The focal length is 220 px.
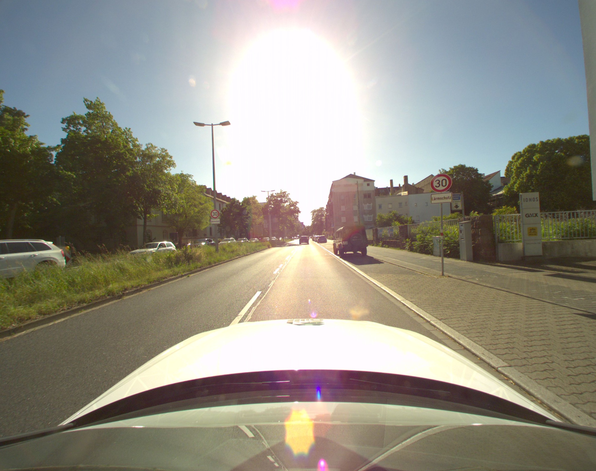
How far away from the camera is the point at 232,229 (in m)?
53.9

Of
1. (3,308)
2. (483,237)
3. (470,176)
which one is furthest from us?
(470,176)

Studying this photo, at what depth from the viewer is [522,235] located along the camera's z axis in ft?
28.2

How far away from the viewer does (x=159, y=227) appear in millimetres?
42703

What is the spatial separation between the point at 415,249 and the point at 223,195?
242ft

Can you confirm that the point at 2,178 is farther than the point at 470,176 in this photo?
No

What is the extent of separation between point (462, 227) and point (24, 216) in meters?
35.8

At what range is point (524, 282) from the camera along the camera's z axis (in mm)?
5590

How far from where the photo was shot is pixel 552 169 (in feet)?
138

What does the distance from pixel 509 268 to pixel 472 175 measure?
75791 mm

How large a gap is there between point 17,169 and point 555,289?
109ft

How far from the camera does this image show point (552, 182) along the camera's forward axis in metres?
42.8

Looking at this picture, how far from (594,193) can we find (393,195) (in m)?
64.8

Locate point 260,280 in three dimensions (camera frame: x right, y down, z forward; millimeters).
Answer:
(-1465, 1579, 7775)

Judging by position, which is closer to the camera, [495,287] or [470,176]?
[495,287]

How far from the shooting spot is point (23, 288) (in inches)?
203

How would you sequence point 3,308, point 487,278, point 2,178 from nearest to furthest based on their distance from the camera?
point 3,308, point 487,278, point 2,178

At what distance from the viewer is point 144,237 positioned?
31.6 m

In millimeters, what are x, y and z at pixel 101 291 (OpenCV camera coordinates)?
(-5158, 1453, 5741)

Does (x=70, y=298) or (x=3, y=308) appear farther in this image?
(x=70, y=298)

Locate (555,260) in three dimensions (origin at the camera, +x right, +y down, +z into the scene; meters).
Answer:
(9.29, 0.95, 8.18)

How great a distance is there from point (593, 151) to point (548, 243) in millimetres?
4101

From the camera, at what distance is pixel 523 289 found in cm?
498
